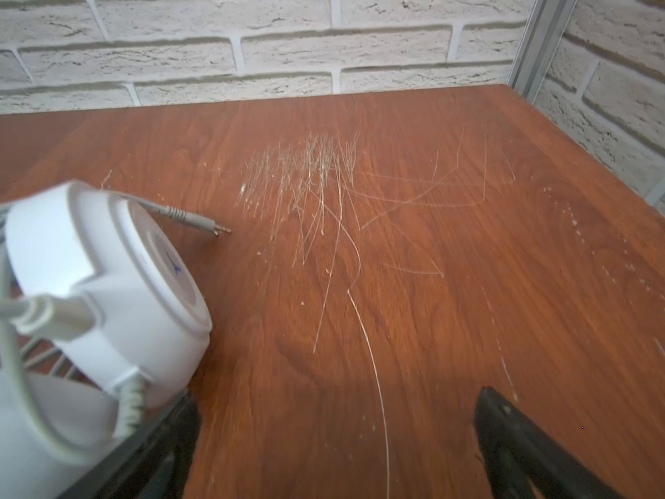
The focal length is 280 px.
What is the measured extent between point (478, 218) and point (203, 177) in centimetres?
25.9

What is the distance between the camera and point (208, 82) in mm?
424

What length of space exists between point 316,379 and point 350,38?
1.389 feet

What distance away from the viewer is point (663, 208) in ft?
0.875

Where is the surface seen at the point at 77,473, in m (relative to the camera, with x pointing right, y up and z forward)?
(-0.072, -0.059, 0.080)

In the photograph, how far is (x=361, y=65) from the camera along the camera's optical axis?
41.7 centimetres

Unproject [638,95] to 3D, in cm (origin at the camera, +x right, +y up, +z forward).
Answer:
(31.2, 14.7, 28.0)

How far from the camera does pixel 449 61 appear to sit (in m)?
0.416

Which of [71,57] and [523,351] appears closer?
[523,351]

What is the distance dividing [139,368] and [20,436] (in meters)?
0.029

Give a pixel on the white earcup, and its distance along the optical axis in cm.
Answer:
(103, 281), 9.4 cm

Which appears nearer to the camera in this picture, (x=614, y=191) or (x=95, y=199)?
(x=95, y=199)

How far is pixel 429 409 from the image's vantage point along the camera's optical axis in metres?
0.144

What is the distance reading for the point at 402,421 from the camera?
141mm

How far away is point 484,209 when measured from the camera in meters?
0.235

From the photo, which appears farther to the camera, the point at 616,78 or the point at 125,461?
the point at 616,78

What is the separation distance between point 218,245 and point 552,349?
0.231m

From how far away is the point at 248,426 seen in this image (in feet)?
0.469

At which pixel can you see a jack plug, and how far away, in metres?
[211, 227], 0.218 metres
